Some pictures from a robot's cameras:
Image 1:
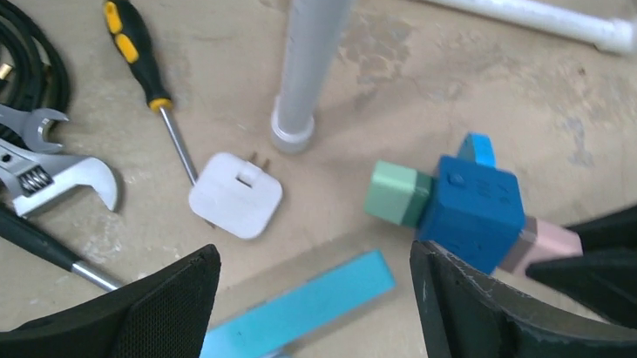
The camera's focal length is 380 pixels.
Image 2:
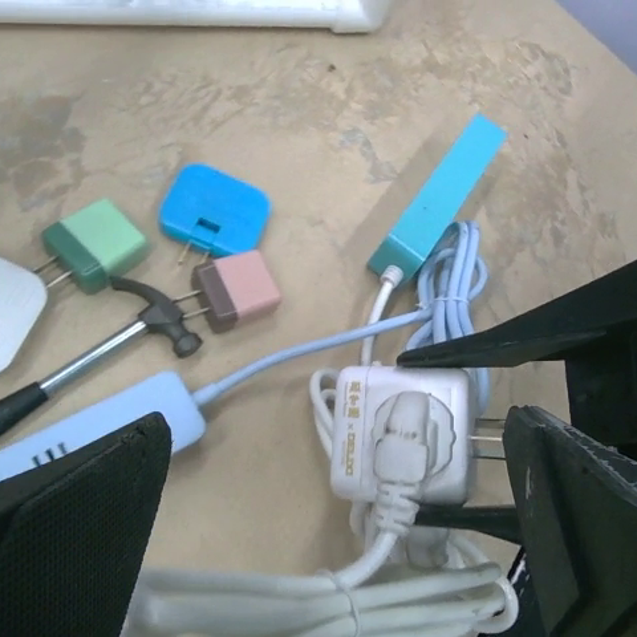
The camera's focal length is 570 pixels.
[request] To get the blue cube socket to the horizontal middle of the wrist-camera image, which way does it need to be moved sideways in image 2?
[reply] Right
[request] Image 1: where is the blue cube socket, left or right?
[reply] Right
